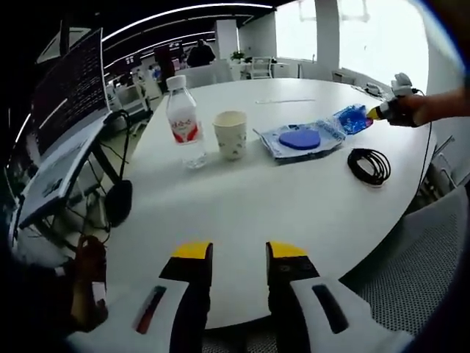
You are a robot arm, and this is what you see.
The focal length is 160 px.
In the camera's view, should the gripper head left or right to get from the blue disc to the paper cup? left
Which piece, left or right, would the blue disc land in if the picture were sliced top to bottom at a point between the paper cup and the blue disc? right
